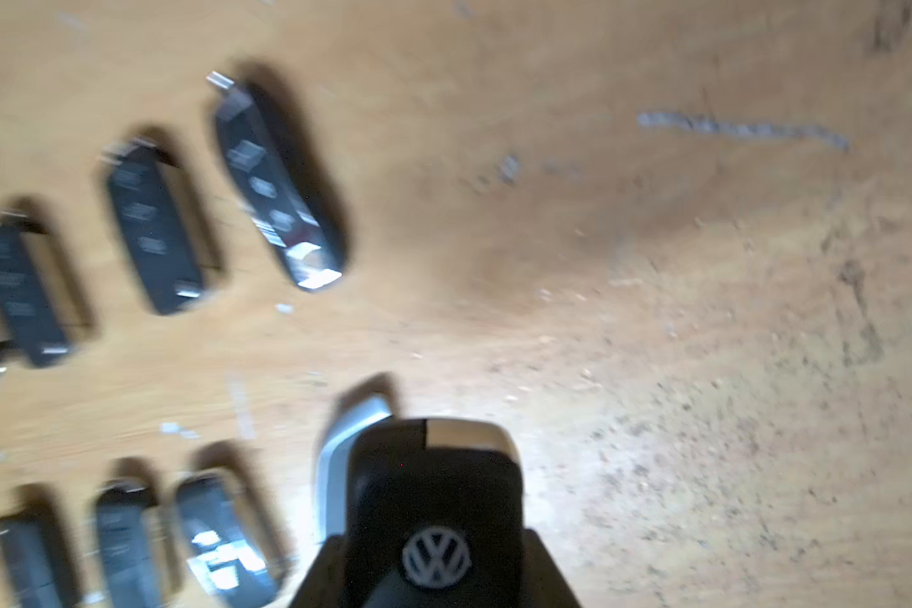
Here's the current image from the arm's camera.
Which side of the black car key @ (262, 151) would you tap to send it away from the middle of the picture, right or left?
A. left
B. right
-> B
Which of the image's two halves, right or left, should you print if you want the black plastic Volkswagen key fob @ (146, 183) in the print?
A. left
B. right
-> A
